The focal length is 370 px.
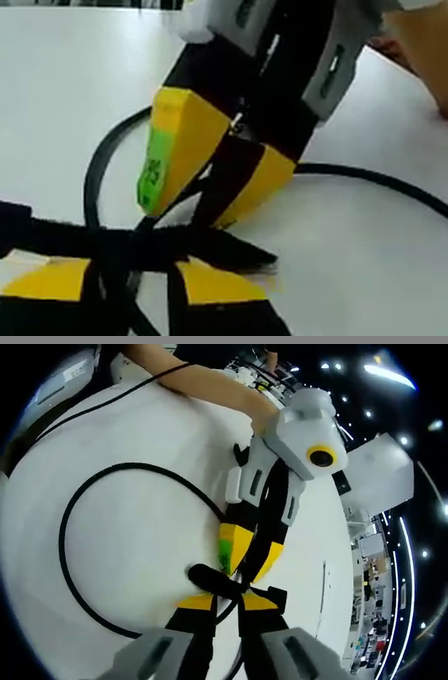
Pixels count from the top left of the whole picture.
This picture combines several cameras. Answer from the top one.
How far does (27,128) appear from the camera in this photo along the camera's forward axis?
215 mm

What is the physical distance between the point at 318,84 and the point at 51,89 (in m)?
0.222

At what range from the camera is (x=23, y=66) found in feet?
1.042

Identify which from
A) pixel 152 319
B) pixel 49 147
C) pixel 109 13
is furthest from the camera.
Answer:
pixel 109 13

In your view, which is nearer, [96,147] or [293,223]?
[293,223]

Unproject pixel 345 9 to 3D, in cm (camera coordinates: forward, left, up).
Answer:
(14.8, -5.8, 6.6)

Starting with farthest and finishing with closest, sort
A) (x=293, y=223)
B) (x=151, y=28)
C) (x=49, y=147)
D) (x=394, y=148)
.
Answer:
(x=151, y=28) > (x=394, y=148) > (x=49, y=147) > (x=293, y=223)

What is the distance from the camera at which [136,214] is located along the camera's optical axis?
6.50 inches

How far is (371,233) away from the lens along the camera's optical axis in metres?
0.172

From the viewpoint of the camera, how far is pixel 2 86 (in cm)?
26.8

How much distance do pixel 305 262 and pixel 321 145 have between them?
111 mm

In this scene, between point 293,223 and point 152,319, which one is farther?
point 293,223

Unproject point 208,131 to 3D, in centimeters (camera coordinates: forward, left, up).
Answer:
(13.1, 0.6, 1.3)

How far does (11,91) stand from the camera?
0.860 ft

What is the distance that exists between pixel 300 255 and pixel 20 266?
0.375 ft

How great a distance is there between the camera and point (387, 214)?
7.28 inches

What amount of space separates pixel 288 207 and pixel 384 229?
0.053 metres

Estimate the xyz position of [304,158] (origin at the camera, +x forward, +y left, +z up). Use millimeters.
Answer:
(228, -50, 4)

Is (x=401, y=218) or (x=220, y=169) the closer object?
(x=220, y=169)

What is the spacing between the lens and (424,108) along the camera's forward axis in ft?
1.075

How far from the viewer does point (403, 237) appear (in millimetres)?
170

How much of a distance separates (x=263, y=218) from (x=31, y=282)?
111 millimetres

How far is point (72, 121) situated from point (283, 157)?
0.503 ft
